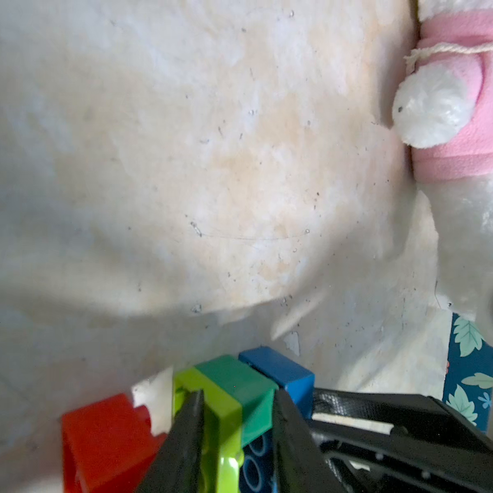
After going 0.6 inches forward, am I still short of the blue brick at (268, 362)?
yes
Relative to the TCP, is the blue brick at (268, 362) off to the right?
yes
